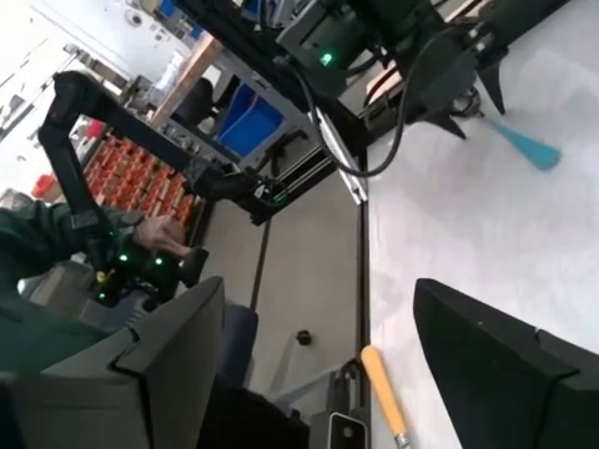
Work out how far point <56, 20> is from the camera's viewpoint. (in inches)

Approximately 147.1 inches.

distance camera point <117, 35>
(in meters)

It's 3.862 meters away.

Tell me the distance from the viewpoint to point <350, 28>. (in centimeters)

Roughly 35.5 centimeters.

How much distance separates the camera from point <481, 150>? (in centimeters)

It's 43.9 centimeters away.

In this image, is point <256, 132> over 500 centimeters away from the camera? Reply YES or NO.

NO

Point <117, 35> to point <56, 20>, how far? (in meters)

It comes to 0.564 meters.

